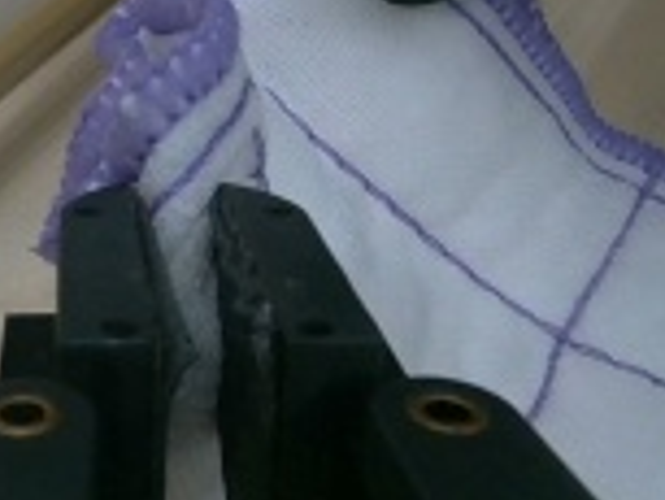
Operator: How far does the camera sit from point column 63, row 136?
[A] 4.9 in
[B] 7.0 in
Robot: B
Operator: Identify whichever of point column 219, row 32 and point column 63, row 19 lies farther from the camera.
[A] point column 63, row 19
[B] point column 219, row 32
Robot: A
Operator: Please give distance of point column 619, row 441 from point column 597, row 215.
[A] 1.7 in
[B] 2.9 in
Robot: A
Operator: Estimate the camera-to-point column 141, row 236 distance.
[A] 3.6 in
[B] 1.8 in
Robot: A
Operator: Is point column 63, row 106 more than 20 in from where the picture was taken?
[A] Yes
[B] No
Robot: B
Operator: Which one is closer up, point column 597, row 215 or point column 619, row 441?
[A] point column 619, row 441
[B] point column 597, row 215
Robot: A
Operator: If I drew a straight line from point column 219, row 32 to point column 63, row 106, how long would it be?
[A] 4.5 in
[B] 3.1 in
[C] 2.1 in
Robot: B
